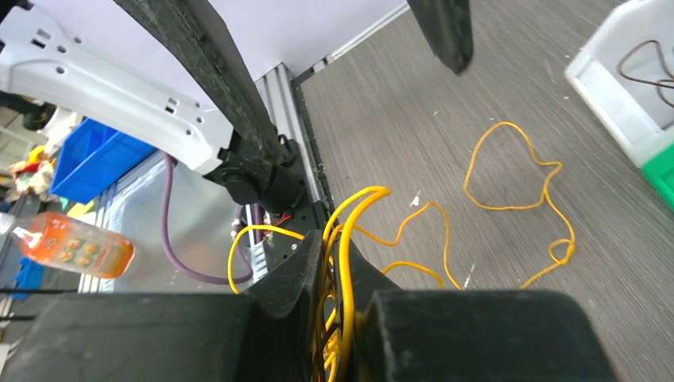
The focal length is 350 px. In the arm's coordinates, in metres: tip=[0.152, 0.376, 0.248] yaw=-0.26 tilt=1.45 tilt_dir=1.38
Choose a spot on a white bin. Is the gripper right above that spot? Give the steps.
White bin: pixel (635, 114)
Spot straight below the gripper: (450, 328)
Offset right in the image ≈ 0.187 m
Offset up in the image ≈ 0.138 m
Image right, in the arm's axes = (cos(yaw), sin(yaw)) = (cos(-0.26), sin(-0.26)) = (0.966, -0.257)
Image up, in the arm's axes = (-sin(yaw), cos(yaw)) = (0.257, 0.966)
Move = offset right × image right + offset up × image up = 0.187 × (0.966, -0.257) + 0.138 × (0.257, 0.966) = (0.216, 0.085) m
New position = tip + move = (0.152, 0.376) + (0.216, 0.085) = (0.368, 0.461) m
Length of the move = √(0.216² + 0.085²) = 0.232 m
Lined up (within 0.02 m)? 0.232 ≥ 0.02, so no
